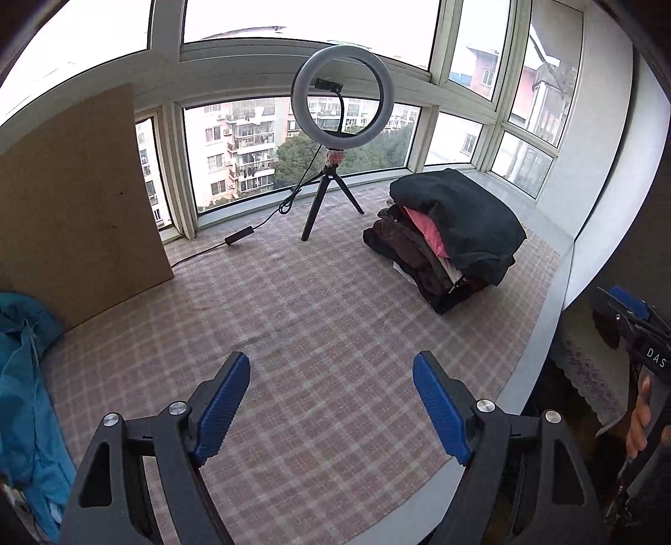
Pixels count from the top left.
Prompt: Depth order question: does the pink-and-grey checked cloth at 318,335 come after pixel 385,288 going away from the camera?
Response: Nope

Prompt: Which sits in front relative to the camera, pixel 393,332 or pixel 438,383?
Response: Pixel 438,383

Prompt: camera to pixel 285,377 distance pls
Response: About 371 mm

